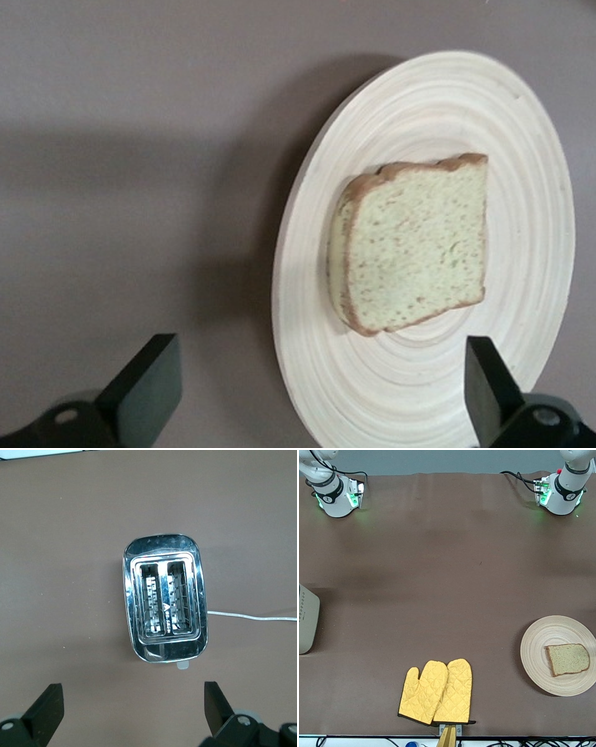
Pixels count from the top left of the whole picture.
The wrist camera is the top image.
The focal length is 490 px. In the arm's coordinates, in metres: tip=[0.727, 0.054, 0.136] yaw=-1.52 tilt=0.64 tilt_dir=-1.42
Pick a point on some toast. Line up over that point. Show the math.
Toast: at (414, 241)
Going straight down, the gripper lands at: (193, 289)
Error right in the image: about 0.136 m
Error up in the image: about 0.017 m
Image right, in the arm's axes = (cos(yaw), sin(yaw)) = (cos(-1.52), sin(-1.52)) = (0.051, -0.999)
Image up, in the arm's axes = (-sin(yaw), cos(yaw)) = (0.999, 0.051)
Move = error right * image right + error up * image up = 0.136 * (0.051, -0.999) + 0.017 * (0.999, 0.051) = (0.024, -0.135) m
New position = tip + move = (0.727, 0.054) + (0.024, -0.135) = (0.751, -0.081) m
Length of the move = sqrt(0.024^2 + (-0.135)^2) = 0.137 m
Lined up to begin with (within 0.02 m)? 0.137 >= 0.02, so no
